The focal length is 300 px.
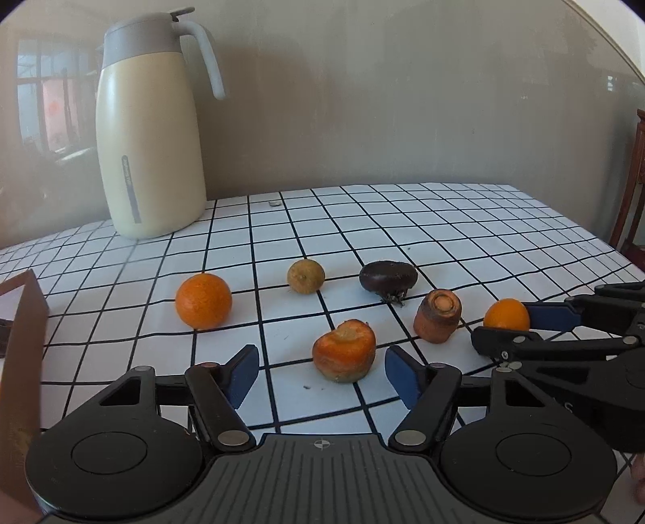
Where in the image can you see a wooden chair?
(627, 190)

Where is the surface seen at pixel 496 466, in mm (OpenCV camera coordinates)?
(36, 39, 46)

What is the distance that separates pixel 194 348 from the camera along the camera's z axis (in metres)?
0.186

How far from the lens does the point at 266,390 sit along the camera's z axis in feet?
0.532

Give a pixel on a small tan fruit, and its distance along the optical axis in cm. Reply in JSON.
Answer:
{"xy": [305, 275], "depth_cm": 22.3}

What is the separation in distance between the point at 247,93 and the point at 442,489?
1.548 ft

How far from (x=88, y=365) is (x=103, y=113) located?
269mm

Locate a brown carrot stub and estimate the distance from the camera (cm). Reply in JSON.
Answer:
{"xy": [438, 315], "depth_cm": 17.9}

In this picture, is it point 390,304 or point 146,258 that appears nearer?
point 390,304

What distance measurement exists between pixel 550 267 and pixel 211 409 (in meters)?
0.357

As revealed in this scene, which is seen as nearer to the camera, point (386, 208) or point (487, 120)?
point (386, 208)

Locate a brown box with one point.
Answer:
(20, 363)

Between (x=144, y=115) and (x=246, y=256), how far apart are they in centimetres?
19.7

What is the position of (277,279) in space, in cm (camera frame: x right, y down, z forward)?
(-3.8, 0.1, 25.4)

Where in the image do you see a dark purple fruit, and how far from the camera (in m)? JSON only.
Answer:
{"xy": [388, 276], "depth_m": 0.216}

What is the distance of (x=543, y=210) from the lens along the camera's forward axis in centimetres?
42.9

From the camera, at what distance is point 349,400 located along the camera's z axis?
0.157m

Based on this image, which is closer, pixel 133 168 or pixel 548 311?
pixel 548 311

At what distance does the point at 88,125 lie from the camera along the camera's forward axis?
318mm

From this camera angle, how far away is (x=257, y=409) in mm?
151

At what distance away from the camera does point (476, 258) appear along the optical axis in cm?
28.5

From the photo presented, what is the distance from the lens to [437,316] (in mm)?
180

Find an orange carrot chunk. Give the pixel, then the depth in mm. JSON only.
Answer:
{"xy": [344, 350], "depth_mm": 160}
